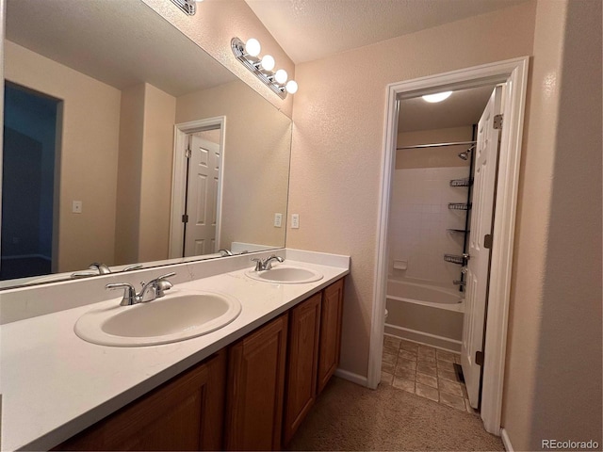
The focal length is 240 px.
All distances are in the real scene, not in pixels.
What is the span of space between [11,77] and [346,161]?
1.51 metres

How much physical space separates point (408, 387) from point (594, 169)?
1.56 meters

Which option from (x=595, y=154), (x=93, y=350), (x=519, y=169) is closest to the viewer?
(x=93, y=350)

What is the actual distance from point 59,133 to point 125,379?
32.0 inches

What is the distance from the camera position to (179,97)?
1144mm

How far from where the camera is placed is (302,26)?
1501 millimetres

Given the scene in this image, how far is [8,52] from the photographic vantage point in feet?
2.20

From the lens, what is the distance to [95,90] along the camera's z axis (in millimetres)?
850

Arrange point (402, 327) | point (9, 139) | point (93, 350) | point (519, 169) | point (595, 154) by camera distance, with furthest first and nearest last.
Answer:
1. point (402, 327)
2. point (519, 169)
3. point (595, 154)
4. point (9, 139)
5. point (93, 350)

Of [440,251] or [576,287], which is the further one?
[440,251]

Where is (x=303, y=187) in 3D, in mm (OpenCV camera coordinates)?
(18, -294, 1842)

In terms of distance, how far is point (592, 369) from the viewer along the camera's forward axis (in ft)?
2.94

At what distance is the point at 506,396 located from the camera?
1270mm

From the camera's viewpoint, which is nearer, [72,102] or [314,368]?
[72,102]

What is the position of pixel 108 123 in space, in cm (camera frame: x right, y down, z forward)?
(-71, -38, 88)

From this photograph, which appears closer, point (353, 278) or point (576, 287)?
point (576, 287)

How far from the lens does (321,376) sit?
139 cm

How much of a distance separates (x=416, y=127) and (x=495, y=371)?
256 cm

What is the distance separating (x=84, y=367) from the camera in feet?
1.65

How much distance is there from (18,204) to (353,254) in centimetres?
156

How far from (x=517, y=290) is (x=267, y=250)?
4.83 feet

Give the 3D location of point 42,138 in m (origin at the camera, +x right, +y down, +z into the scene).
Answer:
(-0.81, -0.27, 0.74)

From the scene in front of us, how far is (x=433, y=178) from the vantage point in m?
2.91
